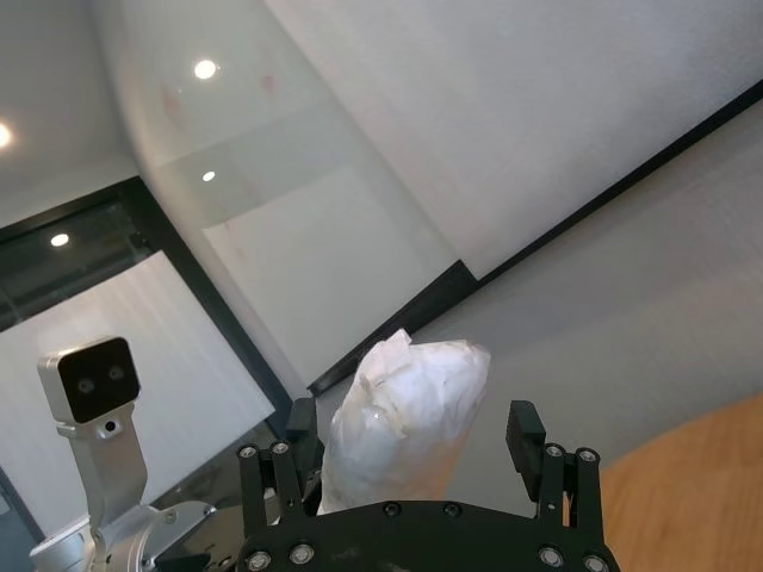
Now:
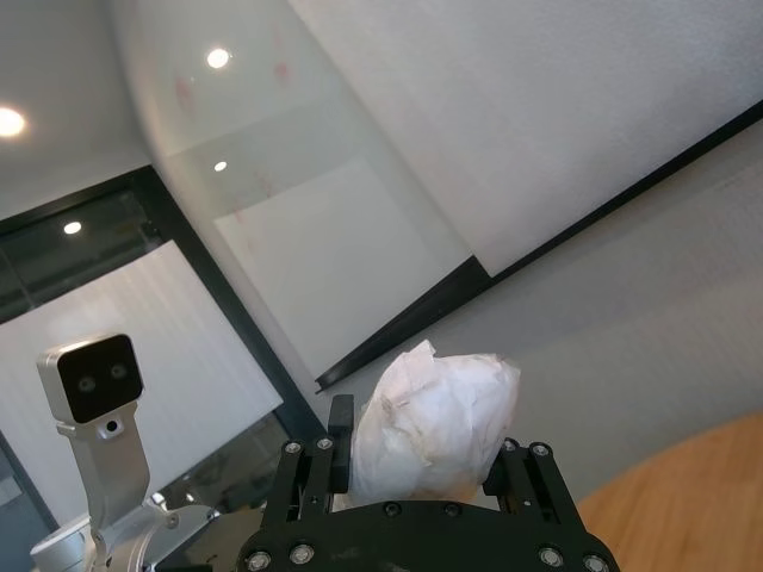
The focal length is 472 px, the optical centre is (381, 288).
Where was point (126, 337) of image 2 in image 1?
[124, 340]
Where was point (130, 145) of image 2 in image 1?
[117, 157]
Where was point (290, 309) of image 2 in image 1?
[280, 317]
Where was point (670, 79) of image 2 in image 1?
[639, 87]
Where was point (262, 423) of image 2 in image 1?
[254, 433]
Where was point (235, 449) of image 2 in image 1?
[227, 460]
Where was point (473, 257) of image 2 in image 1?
[460, 262]
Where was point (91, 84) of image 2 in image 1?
[77, 96]
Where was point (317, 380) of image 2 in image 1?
[309, 388]
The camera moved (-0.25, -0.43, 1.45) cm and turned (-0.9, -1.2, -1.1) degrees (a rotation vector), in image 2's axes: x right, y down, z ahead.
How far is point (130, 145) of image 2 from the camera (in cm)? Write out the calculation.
Match in image 1: (117, 157)
Lens distortion: small
Corrected for the turn = (117, 157) rotated by (0.9, 1.2, 1.1) degrees = (131, 146)
Shift in x = 131 - 130 = 1 px, too small to triangulate
Depth by eye ≈ 247.9 cm
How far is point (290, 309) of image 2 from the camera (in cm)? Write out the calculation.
Match in image 1: (280, 317)
Lens distortion: small
Corrected for the turn = (280, 317) rotated by (0.9, 1.2, 1.1) degrees = (290, 308)
Shift in y = 308 - 309 = -1 px, too small to triangulate
Depth by eye ≈ 174.6 cm
